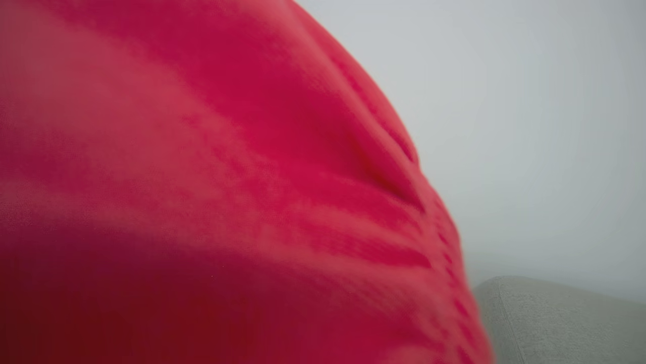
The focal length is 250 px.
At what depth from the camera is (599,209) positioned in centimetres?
53.1

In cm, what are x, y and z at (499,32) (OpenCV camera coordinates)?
(35.1, -33.7, 48.3)

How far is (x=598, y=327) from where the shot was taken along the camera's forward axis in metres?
0.351

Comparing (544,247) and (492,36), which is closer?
(492,36)

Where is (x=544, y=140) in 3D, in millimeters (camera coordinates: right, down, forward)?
(475, -131, 524)

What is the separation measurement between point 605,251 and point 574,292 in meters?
0.255

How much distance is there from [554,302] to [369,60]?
598 mm

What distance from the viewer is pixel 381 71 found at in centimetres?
59.1

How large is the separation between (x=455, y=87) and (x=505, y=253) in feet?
1.456

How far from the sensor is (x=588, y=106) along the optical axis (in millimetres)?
473

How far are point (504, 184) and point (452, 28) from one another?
36.6 centimetres

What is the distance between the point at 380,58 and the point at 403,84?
81 millimetres

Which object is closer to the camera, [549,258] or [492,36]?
[492,36]

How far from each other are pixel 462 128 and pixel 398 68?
202 millimetres

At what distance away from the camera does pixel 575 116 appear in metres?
0.487

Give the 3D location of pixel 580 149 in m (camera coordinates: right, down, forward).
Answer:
(0.540, -0.109, 0.504)

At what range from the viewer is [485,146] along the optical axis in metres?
0.571

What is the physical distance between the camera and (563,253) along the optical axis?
59.5 centimetres

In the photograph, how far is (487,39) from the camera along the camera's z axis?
0.494m

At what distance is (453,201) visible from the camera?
2.113ft
